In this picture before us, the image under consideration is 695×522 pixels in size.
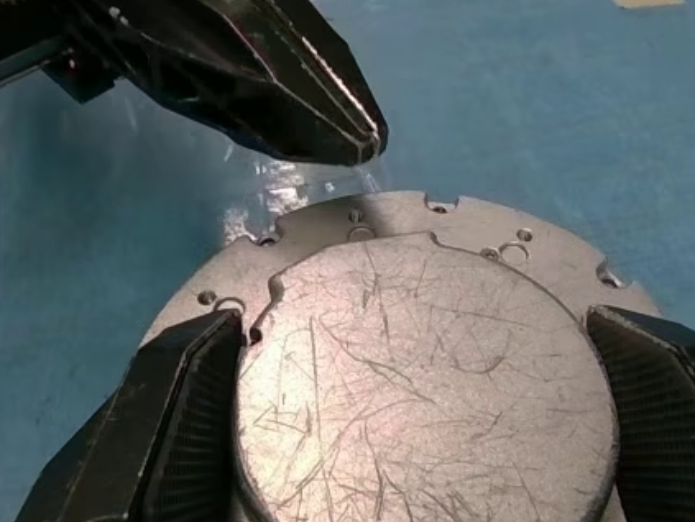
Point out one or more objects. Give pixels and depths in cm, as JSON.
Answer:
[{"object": "lid", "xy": [423, 425], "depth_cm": 8.5}]

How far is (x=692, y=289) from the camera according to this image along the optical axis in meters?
0.16

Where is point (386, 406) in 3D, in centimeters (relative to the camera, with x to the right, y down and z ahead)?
(0.5, 2.0, 8.7)

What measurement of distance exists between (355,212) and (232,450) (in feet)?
0.17

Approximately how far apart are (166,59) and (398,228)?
0.05 meters

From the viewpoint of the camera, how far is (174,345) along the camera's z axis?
0.281 feet

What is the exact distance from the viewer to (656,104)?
201mm

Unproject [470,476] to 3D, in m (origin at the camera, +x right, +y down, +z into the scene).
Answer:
(0.015, 0.027, 0.080)

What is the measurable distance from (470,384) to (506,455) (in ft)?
0.04

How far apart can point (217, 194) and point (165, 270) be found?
1.17 inches

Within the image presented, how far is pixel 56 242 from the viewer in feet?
0.59

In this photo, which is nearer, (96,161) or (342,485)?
(342,485)

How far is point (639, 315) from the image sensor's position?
95mm

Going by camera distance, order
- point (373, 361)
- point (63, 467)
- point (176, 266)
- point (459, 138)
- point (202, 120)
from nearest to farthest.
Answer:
1. point (63, 467)
2. point (373, 361)
3. point (202, 120)
4. point (176, 266)
5. point (459, 138)

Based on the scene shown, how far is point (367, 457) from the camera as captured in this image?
0.08 m

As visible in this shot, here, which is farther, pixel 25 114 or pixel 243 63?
pixel 25 114

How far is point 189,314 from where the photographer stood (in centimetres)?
10.4

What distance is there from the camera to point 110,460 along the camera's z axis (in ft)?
0.21
